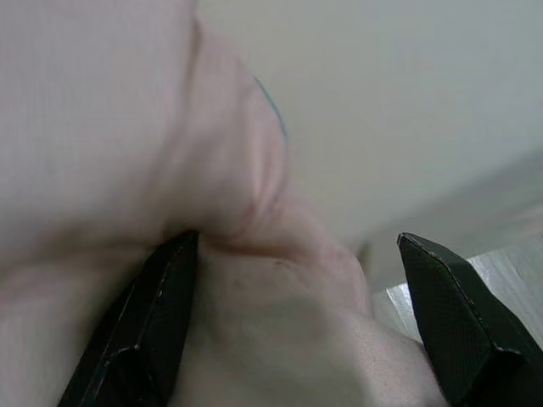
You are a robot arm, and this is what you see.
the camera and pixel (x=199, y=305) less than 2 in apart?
No.

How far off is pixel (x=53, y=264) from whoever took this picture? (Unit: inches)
2.8 in.

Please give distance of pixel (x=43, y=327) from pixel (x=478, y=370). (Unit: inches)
3.5 in.

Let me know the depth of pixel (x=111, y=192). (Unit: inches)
2.8 in.

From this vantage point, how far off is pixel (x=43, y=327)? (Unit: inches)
2.7 in.

